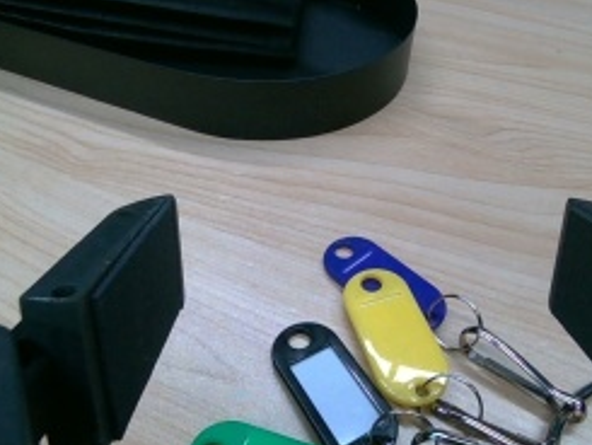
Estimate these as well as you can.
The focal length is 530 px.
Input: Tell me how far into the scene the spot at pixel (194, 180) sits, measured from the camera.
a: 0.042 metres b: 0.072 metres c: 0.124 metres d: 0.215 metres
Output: d
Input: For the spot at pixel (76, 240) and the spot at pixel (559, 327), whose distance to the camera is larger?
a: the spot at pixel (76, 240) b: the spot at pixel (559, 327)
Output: a
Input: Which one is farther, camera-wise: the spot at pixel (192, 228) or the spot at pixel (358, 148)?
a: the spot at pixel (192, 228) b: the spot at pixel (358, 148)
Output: b
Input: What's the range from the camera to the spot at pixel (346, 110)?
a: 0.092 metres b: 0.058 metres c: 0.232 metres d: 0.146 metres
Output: c
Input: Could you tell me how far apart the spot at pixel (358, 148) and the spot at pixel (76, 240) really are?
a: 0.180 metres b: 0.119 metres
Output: b
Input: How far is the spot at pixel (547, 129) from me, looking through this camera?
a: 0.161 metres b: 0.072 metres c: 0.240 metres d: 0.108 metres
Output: c
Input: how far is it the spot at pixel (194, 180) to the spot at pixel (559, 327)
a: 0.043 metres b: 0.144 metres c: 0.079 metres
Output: b
